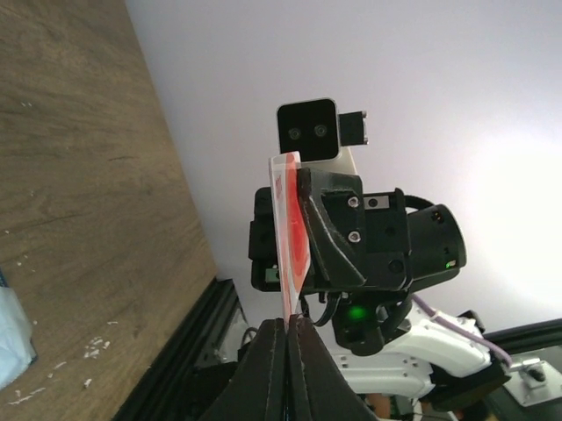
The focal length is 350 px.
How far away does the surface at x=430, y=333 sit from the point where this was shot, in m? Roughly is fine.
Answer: About 0.38 meters.
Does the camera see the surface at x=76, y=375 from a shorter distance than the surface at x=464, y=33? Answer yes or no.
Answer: Yes.
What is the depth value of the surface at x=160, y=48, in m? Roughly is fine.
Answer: About 0.68 meters.
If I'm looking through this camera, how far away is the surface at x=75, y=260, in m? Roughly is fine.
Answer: About 0.34 meters.
